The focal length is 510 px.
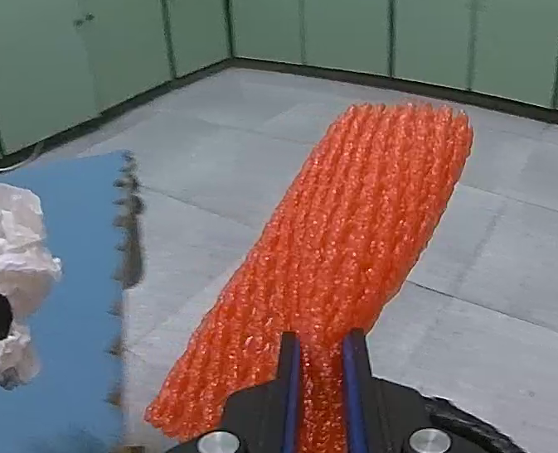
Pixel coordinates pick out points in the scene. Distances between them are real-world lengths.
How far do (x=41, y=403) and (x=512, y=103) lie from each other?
80.71 inches

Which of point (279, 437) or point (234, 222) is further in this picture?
point (234, 222)

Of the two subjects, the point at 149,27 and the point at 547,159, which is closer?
the point at 547,159

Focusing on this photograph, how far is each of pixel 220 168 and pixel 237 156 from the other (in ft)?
0.33

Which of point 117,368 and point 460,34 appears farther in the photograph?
point 460,34

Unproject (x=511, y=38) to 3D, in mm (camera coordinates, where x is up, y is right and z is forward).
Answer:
(739, 902, 1750)

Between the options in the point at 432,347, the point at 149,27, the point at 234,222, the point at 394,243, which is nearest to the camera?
the point at 394,243

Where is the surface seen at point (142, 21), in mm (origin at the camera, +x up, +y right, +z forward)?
(917, -633, 2121)

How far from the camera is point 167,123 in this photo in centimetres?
205.4

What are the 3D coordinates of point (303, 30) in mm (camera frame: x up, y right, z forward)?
(943, 109, 2325)

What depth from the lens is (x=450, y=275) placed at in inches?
44.39

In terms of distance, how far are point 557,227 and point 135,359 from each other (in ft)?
3.63

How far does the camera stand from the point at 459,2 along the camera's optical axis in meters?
1.81

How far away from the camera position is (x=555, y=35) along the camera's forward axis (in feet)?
5.37

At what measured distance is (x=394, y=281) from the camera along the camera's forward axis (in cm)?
13.2

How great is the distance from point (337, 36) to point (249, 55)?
1.899 ft

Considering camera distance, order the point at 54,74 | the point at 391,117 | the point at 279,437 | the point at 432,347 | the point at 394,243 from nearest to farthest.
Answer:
the point at 279,437 < the point at 394,243 < the point at 391,117 < the point at 432,347 < the point at 54,74

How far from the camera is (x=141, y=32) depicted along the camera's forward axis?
84.14 inches

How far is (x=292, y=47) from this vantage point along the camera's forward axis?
2.42m

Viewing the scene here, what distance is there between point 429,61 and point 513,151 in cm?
62.3

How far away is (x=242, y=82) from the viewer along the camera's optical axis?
2.44 m

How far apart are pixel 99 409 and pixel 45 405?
1.50 inches

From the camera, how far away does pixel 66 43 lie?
1848mm
